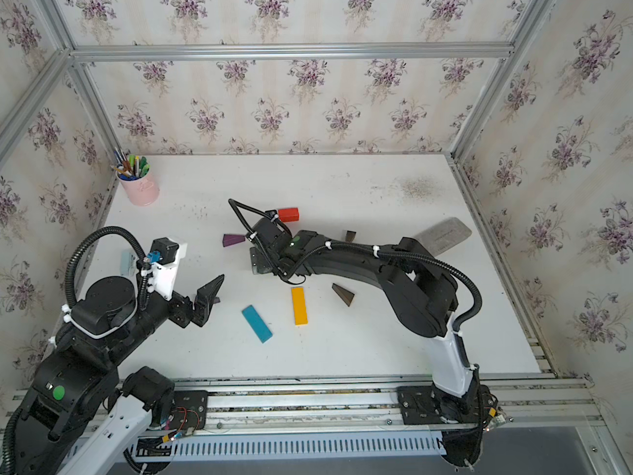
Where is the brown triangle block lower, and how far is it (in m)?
(347, 296), 0.882 m
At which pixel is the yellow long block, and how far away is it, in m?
(299, 307), 0.888 m
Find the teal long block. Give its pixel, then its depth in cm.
(249, 312), 87.1 cm
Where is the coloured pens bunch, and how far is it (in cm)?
(128, 167), 104.1 cm
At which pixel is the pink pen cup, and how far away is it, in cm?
(145, 191), 102.8 cm
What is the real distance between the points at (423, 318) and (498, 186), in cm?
76.0
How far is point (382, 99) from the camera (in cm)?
112.0
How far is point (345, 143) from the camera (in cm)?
124.0
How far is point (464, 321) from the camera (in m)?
0.530
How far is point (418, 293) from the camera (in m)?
0.515
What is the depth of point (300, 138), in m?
1.218
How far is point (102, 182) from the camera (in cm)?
113.9
